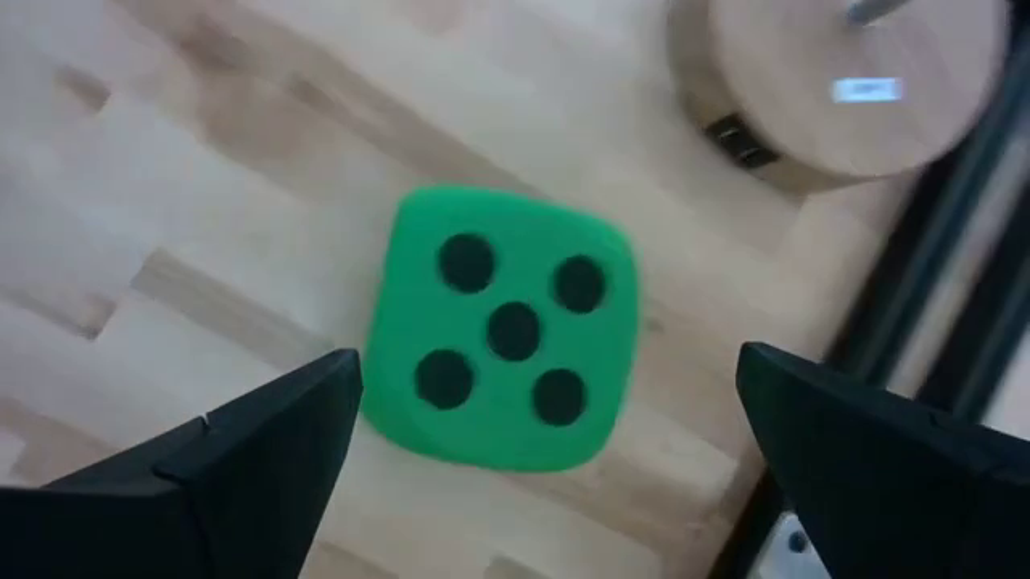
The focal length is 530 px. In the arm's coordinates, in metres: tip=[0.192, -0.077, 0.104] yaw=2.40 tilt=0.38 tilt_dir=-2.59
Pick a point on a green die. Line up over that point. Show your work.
Green die: at (499, 354)
Where the gripper would land: (534, 353)
Gap right in the picture ≈ -0.010 m
Gap up in the picture ≈ -0.001 m
Picture right, in the arm's axes = (cos(yaw), sin(yaw)) = (cos(2.40), sin(2.40)) = (-0.737, 0.675)
Picture up, in the arm's axes = (-sin(yaw), cos(yaw)) = (-0.675, -0.737)
Move = gap right × picture right + gap up × picture up = -0.010 × (-0.737, 0.675) + (-0.001) × (-0.675, -0.737) = (0.008, -0.006) m
New position = tip + move = (0.192, -0.077) + (0.008, -0.006) = (0.200, -0.083) m
Distance to move = √(0.008² + (-0.006)²) = 0.010 m
Lined up before moving (within 0.02 m)? 0.010 < 0.02, so yes
